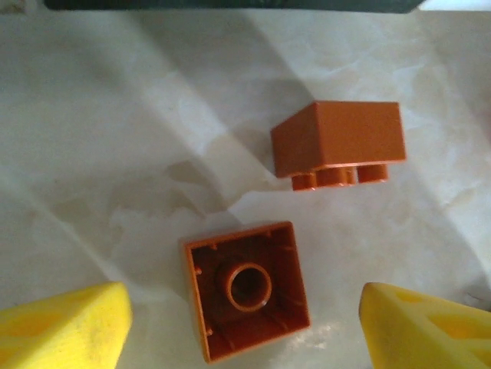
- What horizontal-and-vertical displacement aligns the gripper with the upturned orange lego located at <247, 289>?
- Right: 1 mm, then up: 4 mm
